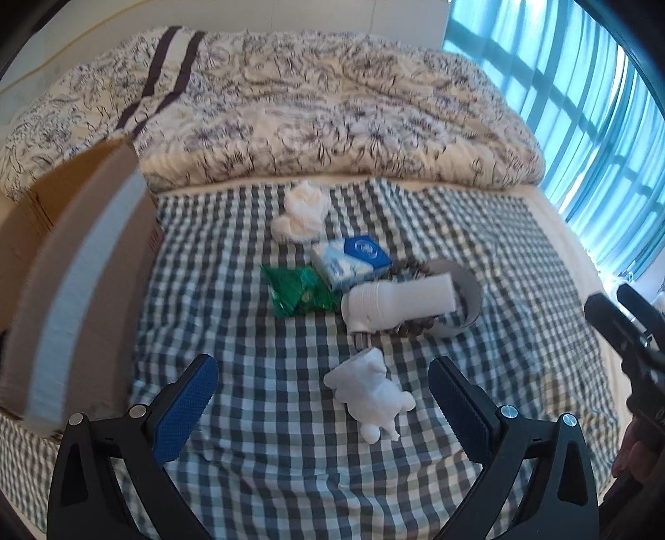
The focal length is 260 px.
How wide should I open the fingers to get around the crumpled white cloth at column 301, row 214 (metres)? The crumpled white cloth at column 301, row 214: about 0.048 metres.
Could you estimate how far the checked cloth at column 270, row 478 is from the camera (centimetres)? About 14.2 centimetres.
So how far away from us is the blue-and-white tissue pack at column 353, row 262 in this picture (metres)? The blue-and-white tissue pack at column 353, row 262 sits about 0.243 metres away.
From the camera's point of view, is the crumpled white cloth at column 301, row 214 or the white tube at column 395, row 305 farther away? The crumpled white cloth is more distant.
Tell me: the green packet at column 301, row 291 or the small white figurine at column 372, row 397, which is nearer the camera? The small white figurine is the nearer one.
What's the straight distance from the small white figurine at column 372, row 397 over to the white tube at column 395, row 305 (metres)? Roughly 0.075 metres.
